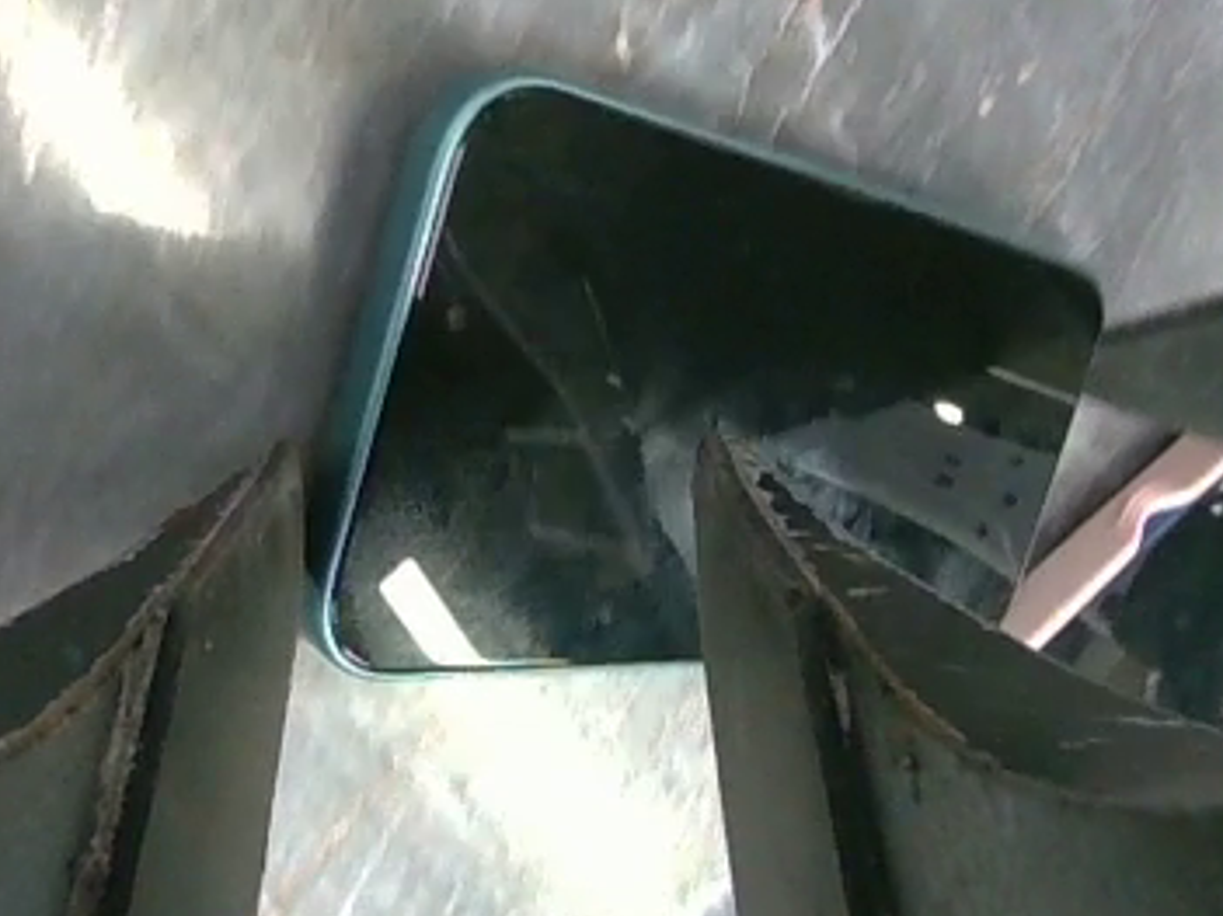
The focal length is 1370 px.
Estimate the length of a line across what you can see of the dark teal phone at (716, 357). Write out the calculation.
True size ≈ 7.1 cm
Opposite edges: (624, 661), (779, 155)
Size in the image = √((779 − 624)² + (661 − 155)²) = 529 px
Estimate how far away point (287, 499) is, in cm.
13.2
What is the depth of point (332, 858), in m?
0.170
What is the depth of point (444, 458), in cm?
15.8
